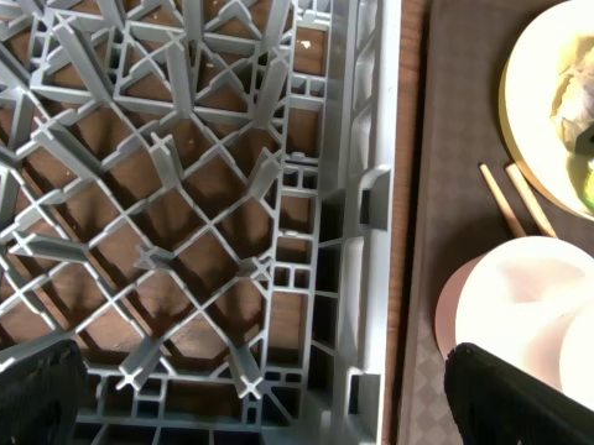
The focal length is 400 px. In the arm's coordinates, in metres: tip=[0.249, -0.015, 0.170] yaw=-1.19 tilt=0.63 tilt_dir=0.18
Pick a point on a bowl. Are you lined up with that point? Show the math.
Bowl: at (578, 22)
Going straight down, the gripper lands at: (222, 315)
Error right in the picture ≈ 0.278 m
Error up in the picture ≈ 0.230 m
Picture right, in the arm's axes = (cos(yaw), sin(yaw)) = (cos(-1.19), sin(-1.19)) = (0.372, -0.928)
Picture up, in the arm's axes = (-sin(yaw), cos(yaw)) = (0.928, 0.372)
Move = error right × picture right + error up × picture up = 0.278 × (0.372, -0.928) + 0.230 × (0.928, 0.372) = (0.317, -0.172) m
New position = tip + move = (0.249, -0.015) + (0.317, -0.172) = (0.566, -0.187) m
Distance to move = √(0.317² + (-0.172)²) = 0.361 m
Lined up (within 0.02 m)? 0.361 ≥ 0.02, so no
